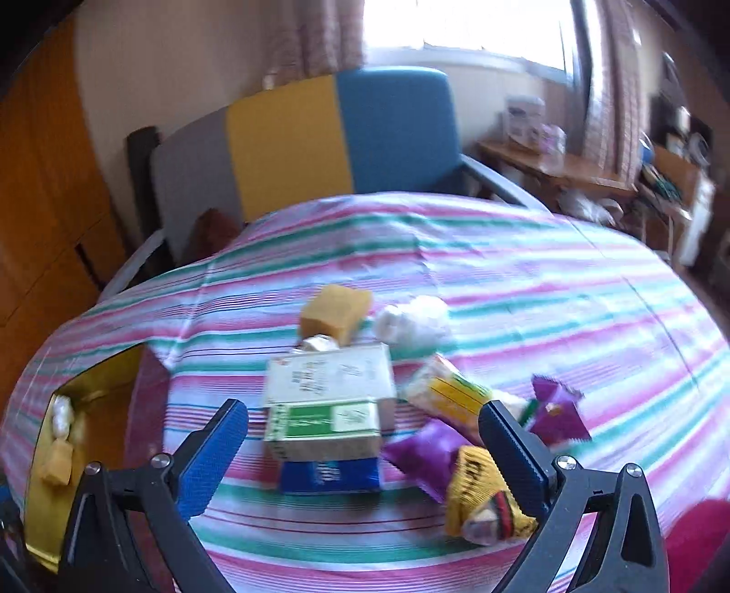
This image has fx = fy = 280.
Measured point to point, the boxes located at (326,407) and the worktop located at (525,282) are 11.5in apart.
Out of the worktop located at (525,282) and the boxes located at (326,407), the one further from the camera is the worktop.
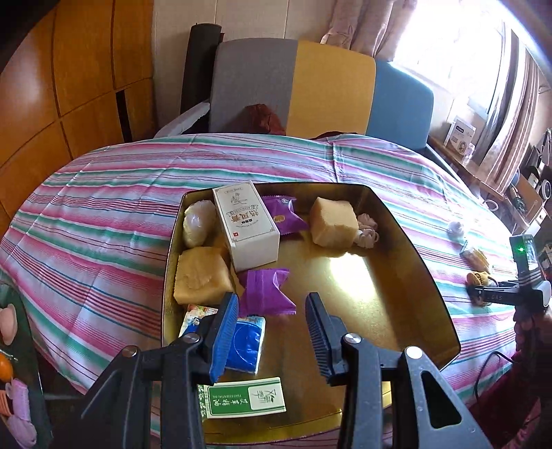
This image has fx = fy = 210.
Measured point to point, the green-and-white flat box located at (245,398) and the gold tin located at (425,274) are 8.9in apart.
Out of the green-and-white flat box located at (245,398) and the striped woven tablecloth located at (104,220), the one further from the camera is the striped woven tablecloth.
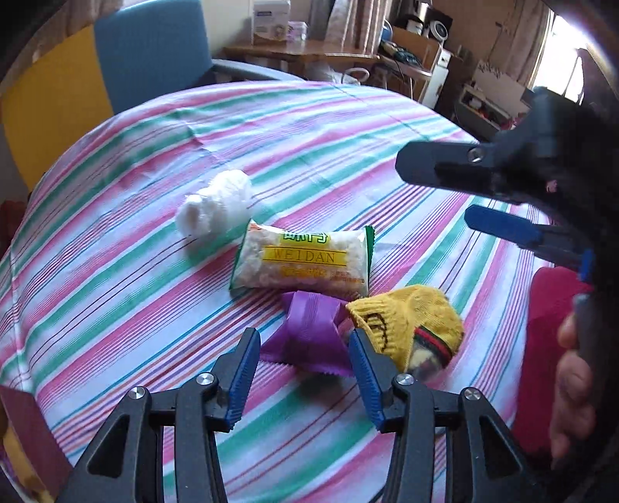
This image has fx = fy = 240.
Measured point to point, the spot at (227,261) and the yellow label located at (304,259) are 2.6in apart.
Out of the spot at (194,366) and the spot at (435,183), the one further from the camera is the spot at (194,366).
